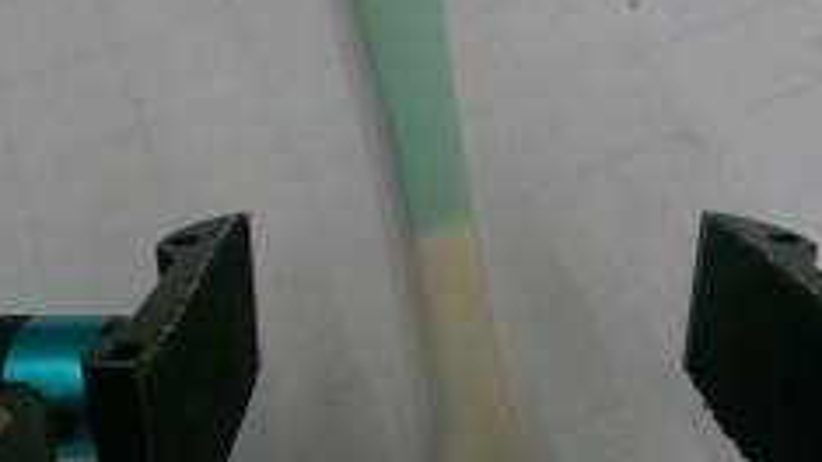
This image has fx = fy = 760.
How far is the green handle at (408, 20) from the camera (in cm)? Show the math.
Physical size ≈ 1.6 cm
Edges: (362, 29), (441, 14)
Size in the image = √((441 - 362)² + (29 - 14)²) = 80 px
Depth = focal length · physical size / size in the image = 760 · 1.6 / 80 = 15.2 cm
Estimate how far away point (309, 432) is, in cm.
12.1
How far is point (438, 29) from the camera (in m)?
0.152
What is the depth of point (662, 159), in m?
0.142
